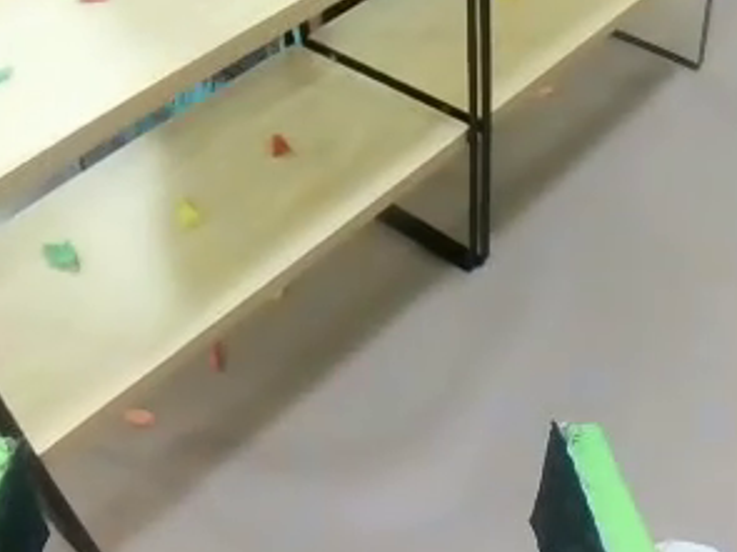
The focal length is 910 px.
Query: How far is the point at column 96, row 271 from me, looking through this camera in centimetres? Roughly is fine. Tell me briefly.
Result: Depth: 60 cm.
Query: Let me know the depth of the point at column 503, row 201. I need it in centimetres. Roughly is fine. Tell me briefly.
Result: About 85 cm from the camera.
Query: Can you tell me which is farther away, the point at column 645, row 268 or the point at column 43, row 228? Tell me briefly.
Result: The point at column 645, row 268 is the more distant one.
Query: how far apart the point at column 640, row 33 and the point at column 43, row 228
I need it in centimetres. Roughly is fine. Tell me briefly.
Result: Best guess: 73 cm.
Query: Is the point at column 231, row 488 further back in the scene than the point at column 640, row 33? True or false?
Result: false
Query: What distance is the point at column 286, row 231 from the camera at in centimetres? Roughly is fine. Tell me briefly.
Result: That's 62 cm.
